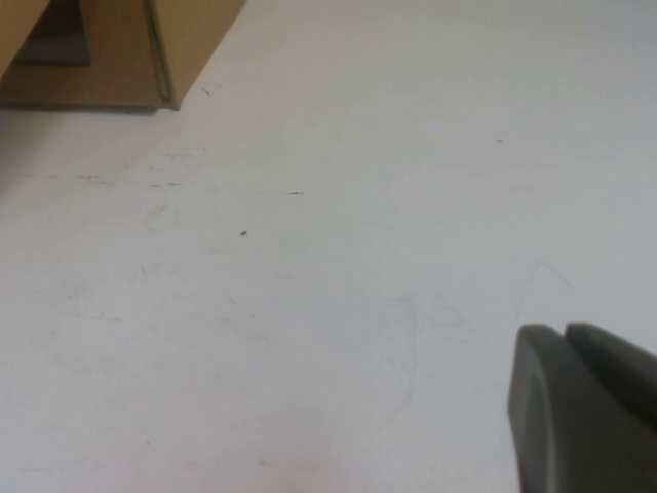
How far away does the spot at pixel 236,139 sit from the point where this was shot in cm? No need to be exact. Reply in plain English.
Roughly 44 cm.

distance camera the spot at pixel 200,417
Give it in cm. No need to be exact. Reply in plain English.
The spot at pixel 200,417 sits about 26 cm away.

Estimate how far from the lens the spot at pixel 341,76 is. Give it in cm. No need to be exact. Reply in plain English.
51 cm from the camera.

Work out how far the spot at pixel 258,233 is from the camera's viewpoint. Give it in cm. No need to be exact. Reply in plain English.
I'd estimate 36 cm.

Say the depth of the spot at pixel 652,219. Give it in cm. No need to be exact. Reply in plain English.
I'd estimate 36 cm.

